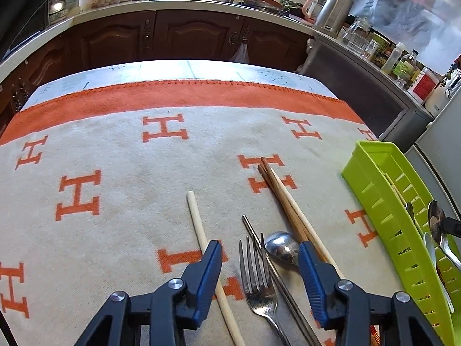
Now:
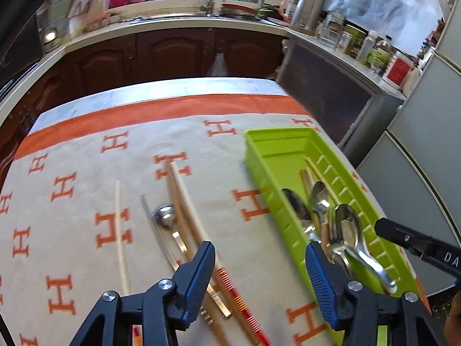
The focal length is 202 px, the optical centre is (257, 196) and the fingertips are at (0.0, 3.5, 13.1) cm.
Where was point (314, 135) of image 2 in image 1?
[395, 151]
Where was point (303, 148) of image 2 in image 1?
[382, 163]
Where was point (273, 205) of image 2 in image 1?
[388, 228]
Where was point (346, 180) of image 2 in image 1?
[424, 200]
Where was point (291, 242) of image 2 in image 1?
[404, 266]
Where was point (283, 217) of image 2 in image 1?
[400, 241]
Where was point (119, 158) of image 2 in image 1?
[179, 153]
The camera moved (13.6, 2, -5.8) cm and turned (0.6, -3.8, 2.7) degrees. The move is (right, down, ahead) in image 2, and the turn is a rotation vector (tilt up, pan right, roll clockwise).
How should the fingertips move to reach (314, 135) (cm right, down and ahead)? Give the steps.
Match in image 1: (395, 151)
Lens distortion: too large to triangulate
Estimated depth ~ 29.5 cm
Right of the camera ~ 8.7 cm
Down from the camera ~ -9.4 cm
From the fingertips = (right, down, depth) - fingertips = (8.7, -9.4, 29.5) - (0.0, 3.5, 13.1) = (8.7, -12.9, 16.4) cm
Would closing now pinch that exact spot? no
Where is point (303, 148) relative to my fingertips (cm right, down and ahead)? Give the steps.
Match in image 1: (382, 163)
Lens distortion: too large to triangulate
Estimated depth ~ 31.7 cm
Right of the camera ~ 7.4 cm
Down from the camera ~ -7.7 cm
From the fingertips = (right, down, depth) - fingertips = (7.4, -7.7, 31.7) - (0.0, 3.5, 13.1) = (7.4, -11.2, 18.6) cm
Would closing now pinch that exact spot? no
